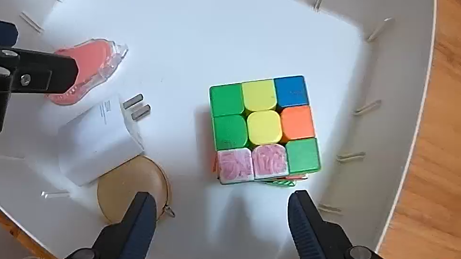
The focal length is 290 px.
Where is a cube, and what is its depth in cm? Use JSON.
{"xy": [302, 151], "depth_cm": 14.7}
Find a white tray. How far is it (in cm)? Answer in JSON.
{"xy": [196, 29], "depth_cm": 22.5}
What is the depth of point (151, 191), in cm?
18.2
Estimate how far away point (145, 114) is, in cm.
21.2
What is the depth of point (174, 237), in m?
0.191
